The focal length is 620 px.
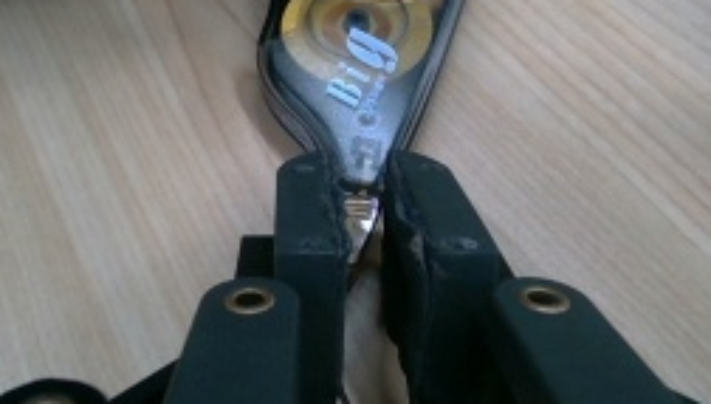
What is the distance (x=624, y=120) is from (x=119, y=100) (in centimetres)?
10.7

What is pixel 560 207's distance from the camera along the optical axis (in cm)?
11.9

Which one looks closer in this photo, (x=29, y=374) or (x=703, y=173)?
(x=29, y=374)

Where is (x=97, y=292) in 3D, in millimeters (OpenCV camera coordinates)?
(-46, 16, 108)

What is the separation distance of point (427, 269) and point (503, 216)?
0.05 m

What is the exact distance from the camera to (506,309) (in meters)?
0.07

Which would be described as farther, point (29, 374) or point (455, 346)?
point (29, 374)

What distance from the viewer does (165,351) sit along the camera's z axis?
10.3cm

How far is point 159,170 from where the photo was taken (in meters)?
0.12

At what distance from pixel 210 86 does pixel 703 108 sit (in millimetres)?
104

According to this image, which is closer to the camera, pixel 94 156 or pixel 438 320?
pixel 438 320

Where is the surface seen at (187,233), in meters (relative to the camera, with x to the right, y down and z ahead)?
(-0.032, 0.006, 0.114)

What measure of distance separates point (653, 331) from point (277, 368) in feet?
0.25

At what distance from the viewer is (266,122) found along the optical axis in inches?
5.00

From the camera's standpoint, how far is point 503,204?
119mm

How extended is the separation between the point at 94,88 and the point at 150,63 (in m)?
0.01

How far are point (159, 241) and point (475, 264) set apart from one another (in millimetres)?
66

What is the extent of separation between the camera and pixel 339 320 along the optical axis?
0.239 feet

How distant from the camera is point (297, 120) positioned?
0.11m

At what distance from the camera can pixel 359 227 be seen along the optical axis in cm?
9.5

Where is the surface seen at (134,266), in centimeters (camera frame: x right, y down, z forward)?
(-4.1, 1.2, 11.0)

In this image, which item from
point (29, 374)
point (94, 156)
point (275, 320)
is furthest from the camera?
point (94, 156)

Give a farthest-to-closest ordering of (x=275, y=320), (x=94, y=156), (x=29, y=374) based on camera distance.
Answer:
(x=94, y=156) → (x=29, y=374) → (x=275, y=320)
